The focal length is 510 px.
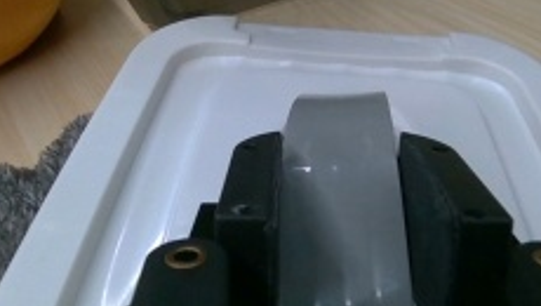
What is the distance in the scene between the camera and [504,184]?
0.559 feet

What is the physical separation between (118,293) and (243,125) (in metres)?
0.07

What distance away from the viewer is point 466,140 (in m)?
0.18

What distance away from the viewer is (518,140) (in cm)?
17.8

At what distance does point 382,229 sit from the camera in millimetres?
90

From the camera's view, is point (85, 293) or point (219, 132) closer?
point (85, 293)

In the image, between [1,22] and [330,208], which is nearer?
[330,208]

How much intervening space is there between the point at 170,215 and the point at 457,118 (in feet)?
0.36

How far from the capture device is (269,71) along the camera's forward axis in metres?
0.20

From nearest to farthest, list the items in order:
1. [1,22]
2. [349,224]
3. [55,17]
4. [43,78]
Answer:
1. [349,224]
2. [1,22]
3. [43,78]
4. [55,17]

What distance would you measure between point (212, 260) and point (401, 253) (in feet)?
0.12

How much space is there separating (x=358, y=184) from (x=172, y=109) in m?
0.11

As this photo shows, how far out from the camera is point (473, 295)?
0.247 ft

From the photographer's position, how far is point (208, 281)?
65mm

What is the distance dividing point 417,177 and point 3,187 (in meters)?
0.17

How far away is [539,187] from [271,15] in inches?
6.29

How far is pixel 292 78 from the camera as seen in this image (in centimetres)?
19.2

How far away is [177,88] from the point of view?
0.629 ft

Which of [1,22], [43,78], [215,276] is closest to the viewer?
[215,276]

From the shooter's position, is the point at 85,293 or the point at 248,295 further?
the point at 85,293

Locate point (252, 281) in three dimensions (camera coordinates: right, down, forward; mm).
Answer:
(-2, 19, 75)

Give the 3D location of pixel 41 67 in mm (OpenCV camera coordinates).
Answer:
(-123, -46, 277)

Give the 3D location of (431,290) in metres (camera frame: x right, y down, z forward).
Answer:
(0.026, 0.022, 0.082)
